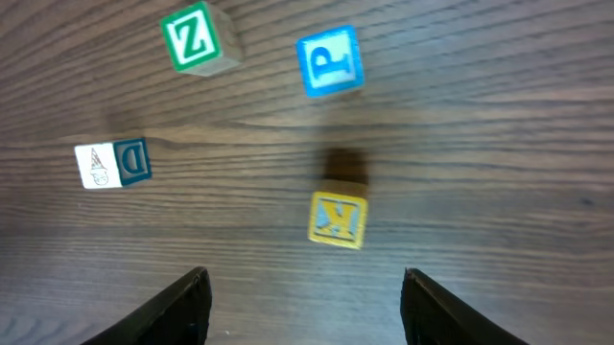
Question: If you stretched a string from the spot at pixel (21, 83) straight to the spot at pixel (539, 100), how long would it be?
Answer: 35.1 centimetres

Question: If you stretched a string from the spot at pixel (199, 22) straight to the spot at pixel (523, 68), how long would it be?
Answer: 17.2 centimetres

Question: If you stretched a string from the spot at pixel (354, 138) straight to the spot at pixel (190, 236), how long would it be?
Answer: 14.0 centimetres

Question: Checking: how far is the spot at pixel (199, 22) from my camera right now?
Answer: 16.4 centimetres

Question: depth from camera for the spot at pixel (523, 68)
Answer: 16.1 centimetres

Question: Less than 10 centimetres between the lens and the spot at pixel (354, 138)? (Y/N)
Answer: N

